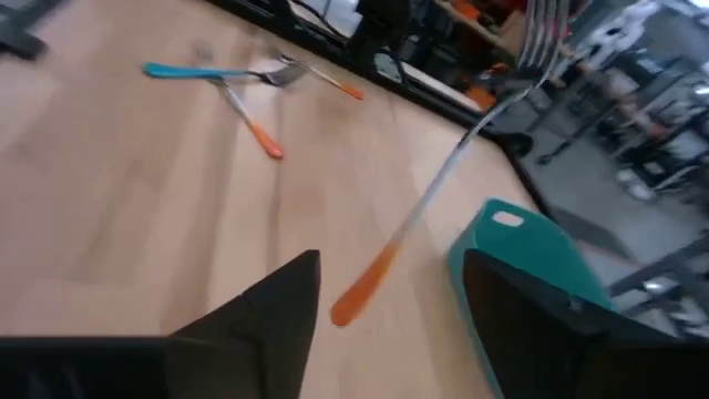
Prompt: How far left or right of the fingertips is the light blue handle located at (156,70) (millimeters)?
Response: 216 mm left, roughly.

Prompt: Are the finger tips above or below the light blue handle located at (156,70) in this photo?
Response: In the photo, the finger tips are below the light blue handle located at (156,70).

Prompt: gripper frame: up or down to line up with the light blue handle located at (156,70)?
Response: Go up.

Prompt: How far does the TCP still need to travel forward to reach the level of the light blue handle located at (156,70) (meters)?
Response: 0.292 m.

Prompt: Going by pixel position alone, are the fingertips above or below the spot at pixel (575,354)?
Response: In the picture, the fingertips are above the spot at pixel (575,354).

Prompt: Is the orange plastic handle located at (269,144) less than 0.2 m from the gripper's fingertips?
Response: no

